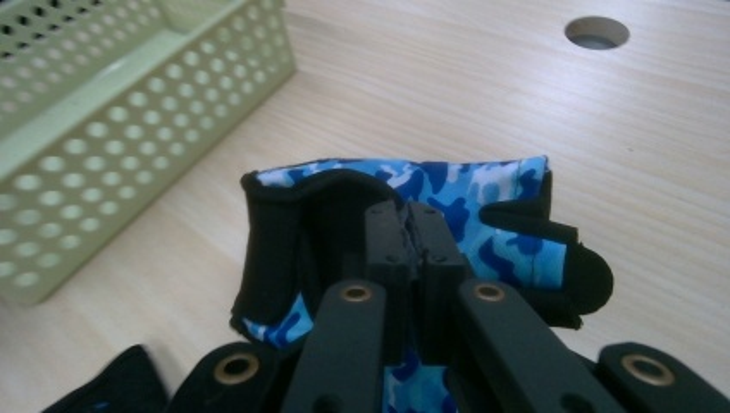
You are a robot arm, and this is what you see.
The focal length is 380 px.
1. Roughly how much farther back than point <510, 248> is point <160, 276>?
a) 0.133 m
b) 0.206 m
c) 0.316 m
d) 0.487 m
a
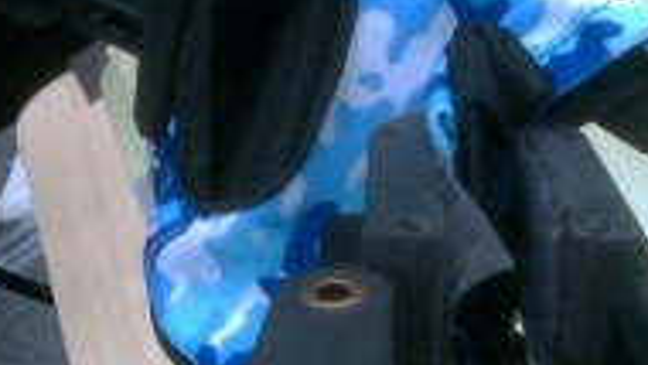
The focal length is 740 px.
2. Roughly how much farther back than point <124, 243> is point <52, 100>?
a) 0.083 m
b) 0.009 m
c) 0.040 m
d) 0.019 m
a
